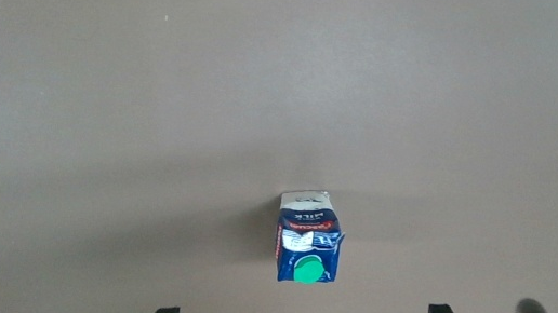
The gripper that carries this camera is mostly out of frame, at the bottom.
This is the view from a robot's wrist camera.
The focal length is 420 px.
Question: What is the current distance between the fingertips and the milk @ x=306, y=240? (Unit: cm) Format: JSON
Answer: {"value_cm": 30.2}

